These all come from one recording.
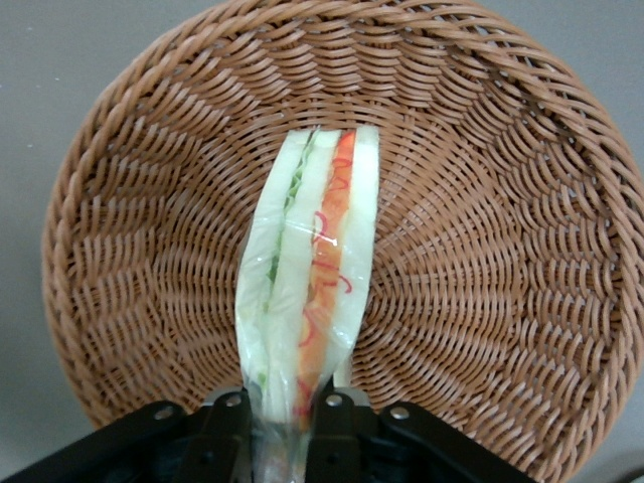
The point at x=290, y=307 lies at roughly 13.9 centimeters from the camera.
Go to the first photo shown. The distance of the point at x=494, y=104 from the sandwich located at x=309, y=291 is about 12.3 centimeters.
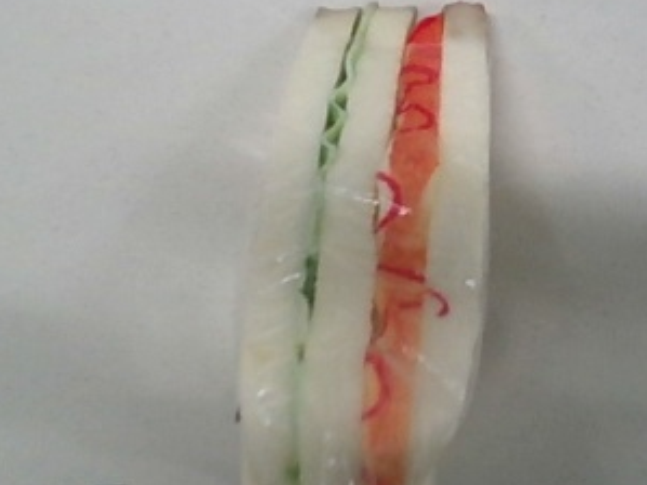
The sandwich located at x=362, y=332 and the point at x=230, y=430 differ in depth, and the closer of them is the sandwich located at x=362, y=332.
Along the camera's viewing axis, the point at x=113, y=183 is 24.9 centimeters out.
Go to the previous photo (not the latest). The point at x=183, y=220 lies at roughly 22.8 centimeters from the camera.
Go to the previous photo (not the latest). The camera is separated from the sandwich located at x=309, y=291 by 14.2 centimeters.
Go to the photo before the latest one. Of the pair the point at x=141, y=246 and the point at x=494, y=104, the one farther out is the point at x=141, y=246.
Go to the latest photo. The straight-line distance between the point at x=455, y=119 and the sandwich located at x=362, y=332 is 5.3 centimeters.
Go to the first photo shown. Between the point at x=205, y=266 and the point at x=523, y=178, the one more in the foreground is the point at x=523, y=178.
